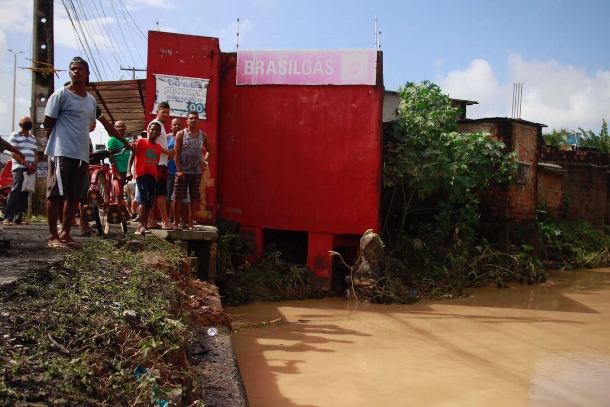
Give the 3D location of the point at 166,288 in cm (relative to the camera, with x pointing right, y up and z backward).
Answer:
(-92, -56, -373)

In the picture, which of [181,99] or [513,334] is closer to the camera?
[513,334]

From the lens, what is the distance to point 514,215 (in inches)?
447

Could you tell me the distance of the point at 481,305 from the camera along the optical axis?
8.42 metres

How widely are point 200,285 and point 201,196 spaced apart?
11.4ft

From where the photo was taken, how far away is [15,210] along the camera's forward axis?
7406 millimetres

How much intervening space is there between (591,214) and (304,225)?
11002mm

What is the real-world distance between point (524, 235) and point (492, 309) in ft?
13.6

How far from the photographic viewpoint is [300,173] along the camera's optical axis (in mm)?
9398

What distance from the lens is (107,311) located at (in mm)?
2721

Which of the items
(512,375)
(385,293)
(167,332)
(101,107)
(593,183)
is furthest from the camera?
(593,183)

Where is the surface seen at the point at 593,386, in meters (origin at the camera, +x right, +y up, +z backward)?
(2.30, -1.46, -4.49)

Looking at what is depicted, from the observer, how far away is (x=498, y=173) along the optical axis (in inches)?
422

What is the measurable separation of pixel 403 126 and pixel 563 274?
5.35 meters

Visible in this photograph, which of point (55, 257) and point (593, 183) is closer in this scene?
point (55, 257)

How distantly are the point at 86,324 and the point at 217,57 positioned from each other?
7.40m

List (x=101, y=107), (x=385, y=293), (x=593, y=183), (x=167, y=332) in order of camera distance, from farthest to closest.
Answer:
(x=593, y=183)
(x=101, y=107)
(x=385, y=293)
(x=167, y=332)

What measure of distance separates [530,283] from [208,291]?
288 inches

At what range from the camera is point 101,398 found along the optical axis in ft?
6.38

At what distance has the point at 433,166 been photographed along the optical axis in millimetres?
9781

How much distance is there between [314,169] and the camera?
9359 mm

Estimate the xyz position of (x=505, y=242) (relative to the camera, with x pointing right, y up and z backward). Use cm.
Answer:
(399, -78, -1118)

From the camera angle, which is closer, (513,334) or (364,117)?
(513,334)
